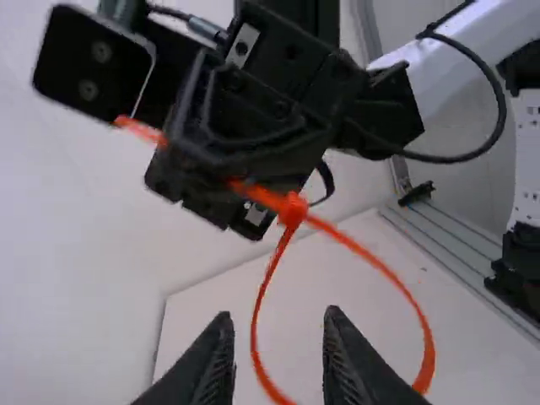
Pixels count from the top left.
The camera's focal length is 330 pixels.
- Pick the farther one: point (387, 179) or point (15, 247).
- Point (387, 179)
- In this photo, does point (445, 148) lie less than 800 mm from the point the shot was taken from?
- No
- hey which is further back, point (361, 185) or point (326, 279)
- Point (361, 185)
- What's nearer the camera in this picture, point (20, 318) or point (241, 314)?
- Point (20, 318)
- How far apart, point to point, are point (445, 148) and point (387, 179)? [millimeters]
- Around 204 mm
